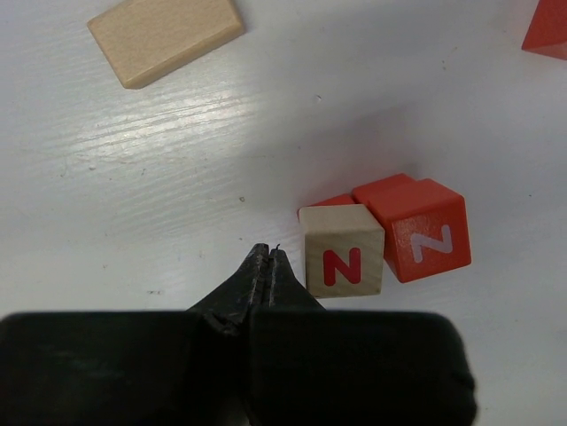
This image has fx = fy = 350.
sensor-to-pale tan lettered cube at (341,262) distance: 133 millimetres.
direct distance the pale tan lettered cube at (341,262)–the spot at (446,233): 41 millimetres.
3D dist the spot at (10,255) to the spot at (546,75): 296 millimetres.
distance camera to the spot at (203,240): 192 millimetres.
the spot at (32,114) z distance from camera: 167 millimetres.
the spot at (446,233) depth: 130 millimetres.
